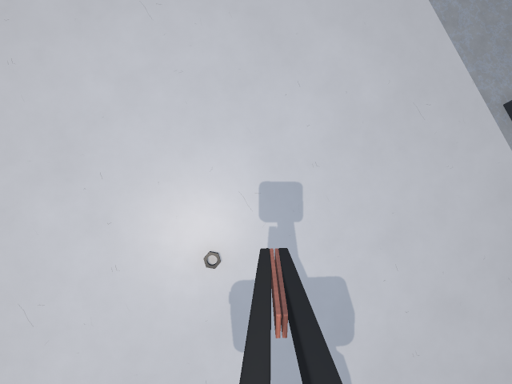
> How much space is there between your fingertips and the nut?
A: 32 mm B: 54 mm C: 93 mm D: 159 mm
D
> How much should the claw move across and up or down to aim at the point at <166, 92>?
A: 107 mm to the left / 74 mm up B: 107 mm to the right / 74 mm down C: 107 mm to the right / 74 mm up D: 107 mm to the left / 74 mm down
A
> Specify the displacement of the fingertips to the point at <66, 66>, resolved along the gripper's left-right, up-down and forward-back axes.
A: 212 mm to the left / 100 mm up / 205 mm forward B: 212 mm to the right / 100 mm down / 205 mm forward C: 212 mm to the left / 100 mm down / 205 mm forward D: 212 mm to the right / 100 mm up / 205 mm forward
A
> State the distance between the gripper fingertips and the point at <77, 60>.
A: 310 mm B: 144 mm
A
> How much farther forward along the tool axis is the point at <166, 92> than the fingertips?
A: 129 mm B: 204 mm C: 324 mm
B
